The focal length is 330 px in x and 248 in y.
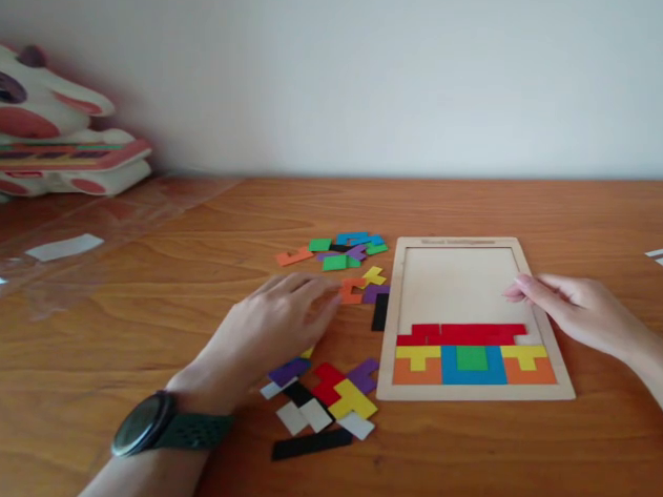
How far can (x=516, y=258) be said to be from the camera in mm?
404

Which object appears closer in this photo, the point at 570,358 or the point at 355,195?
the point at 570,358

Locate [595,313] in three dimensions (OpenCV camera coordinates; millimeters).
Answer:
(227, 79, 243)

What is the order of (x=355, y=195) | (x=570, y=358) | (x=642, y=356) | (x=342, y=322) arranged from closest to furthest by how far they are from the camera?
(x=642, y=356), (x=570, y=358), (x=342, y=322), (x=355, y=195)

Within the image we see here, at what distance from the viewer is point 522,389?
0.920 ft

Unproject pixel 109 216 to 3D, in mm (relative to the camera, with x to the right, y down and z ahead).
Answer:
(-370, -82, 714)

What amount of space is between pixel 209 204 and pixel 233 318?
1.360 feet

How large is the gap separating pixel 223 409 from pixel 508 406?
233 millimetres

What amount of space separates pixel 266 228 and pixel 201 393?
332 mm

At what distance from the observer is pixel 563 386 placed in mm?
270

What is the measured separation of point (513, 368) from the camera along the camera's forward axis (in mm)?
296

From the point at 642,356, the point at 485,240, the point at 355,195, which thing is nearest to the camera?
the point at 642,356

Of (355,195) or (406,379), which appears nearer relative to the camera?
(406,379)

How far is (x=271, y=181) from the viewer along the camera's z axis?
71.8 cm

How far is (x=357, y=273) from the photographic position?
1.473 feet

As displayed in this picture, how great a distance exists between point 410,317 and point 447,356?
67 millimetres

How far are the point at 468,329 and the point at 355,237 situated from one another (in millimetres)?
246

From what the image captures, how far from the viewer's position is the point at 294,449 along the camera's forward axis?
30.7cm

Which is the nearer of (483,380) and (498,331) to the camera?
(483,380)

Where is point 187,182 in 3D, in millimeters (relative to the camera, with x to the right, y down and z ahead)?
(-284, -188, 788)

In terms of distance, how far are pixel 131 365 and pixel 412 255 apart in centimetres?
33.1

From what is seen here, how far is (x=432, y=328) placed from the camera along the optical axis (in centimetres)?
35.2

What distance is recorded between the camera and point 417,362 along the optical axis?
32.9cm
